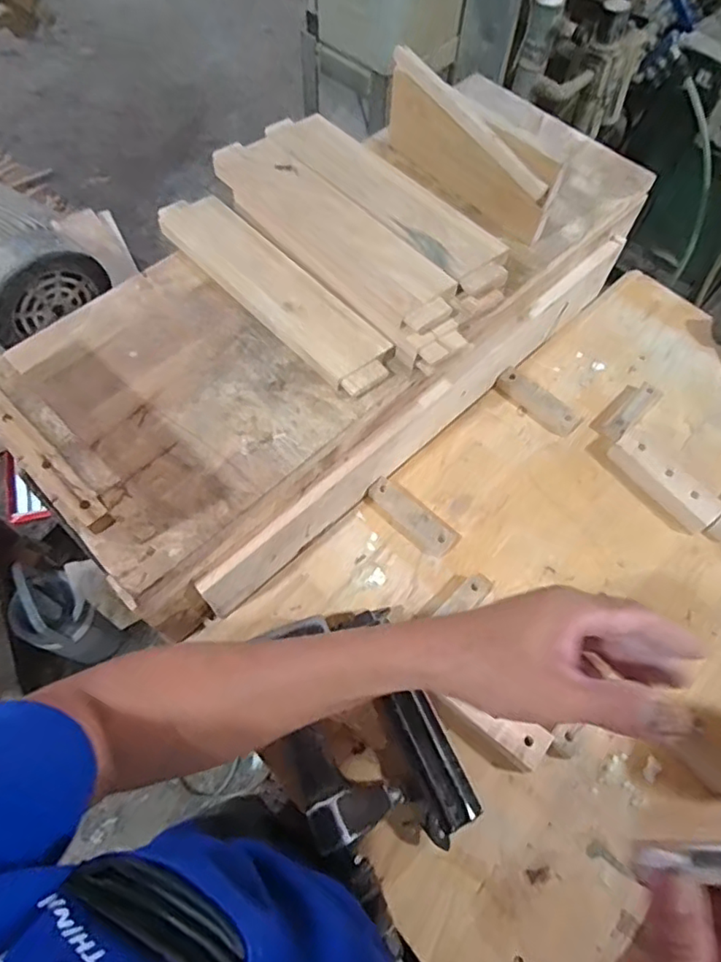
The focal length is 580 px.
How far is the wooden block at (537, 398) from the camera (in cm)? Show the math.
Opposite edges: (500, 374), (573, 431)
True span ≈ 11.8 cm
Span in pixels = √((573 − 500)² + (431 − 374)²) = 93 px
Depth = focal length × true span / span in pixels = 580 × 11.8 / 93 = 73.6 cm
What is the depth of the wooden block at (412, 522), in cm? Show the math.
Opposite edges: (372, 485), (449, 550)
True span ≈ 11.6 cm
Span in pixels = √((449 − 372)² + (550 − 485)²) = 101 px
Depth = focal length × true span / span in pixels = 580 × 11.6 / 101 = 66.6 cm
